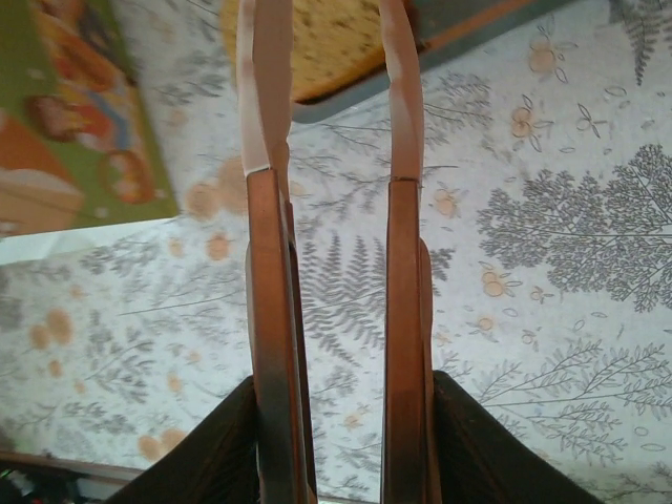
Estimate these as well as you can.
the slice at column 331, row 42 distance from lens (cm): 23.6
the surface at column 445, row 406 distance from lens (cm): 7.5
the surface at column 478, row 180 distance from lens (cm): 24.7
the surface at column 159, row 297 distance from lens (cm): 36.5
the surface at column 90, row 80 distance from lens (cm): 28.4
the surface at column 147, row 316 distance from lens (cm): 37.5
the surface at column 43, row 147 depth (cm): 24.4
viewer distance to the surface at column 190, row 193 (cm): 33.0
